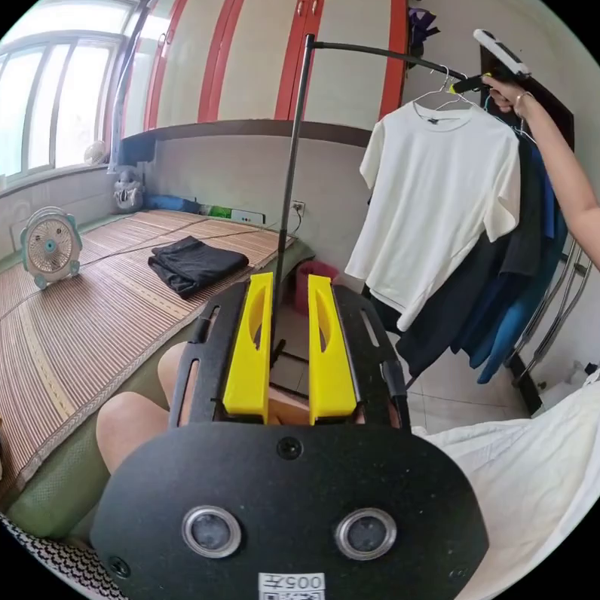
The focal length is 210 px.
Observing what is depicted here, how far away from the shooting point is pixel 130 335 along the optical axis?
546 mm

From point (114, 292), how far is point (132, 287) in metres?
0.080

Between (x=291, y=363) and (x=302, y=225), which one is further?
(x=302, y=225)

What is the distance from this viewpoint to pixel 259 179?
1612 millimetres

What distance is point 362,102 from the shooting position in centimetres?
73.8

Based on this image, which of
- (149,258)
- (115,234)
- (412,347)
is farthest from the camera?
(115,234)

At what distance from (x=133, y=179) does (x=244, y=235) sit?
60.37 inches

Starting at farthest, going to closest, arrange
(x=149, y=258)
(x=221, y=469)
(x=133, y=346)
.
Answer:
(x=149, y=258), (x=133, y=346), (x=221, y=469)

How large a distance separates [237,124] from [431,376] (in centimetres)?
218.7

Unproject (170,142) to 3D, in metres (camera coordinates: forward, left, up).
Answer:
(1.537, 1.313, 1.586)

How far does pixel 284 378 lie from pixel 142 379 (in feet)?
2.880

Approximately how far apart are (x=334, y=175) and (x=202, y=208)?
50.49 inches

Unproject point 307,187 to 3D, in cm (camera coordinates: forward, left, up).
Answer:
(155.0, -6.7, 89.6)

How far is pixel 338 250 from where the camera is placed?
1738mm

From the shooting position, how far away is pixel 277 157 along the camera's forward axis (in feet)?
4.887

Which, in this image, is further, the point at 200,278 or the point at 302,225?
the point at 302,225

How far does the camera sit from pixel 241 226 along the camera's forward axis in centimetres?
150.4

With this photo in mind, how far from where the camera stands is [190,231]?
130.4 centimetres

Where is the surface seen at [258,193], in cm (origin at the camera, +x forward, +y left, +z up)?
(167.4, 36.1, 92.0)

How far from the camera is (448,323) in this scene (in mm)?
577

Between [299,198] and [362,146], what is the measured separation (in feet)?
2.135

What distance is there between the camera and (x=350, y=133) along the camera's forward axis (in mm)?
979

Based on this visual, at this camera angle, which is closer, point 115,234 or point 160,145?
point 115,234
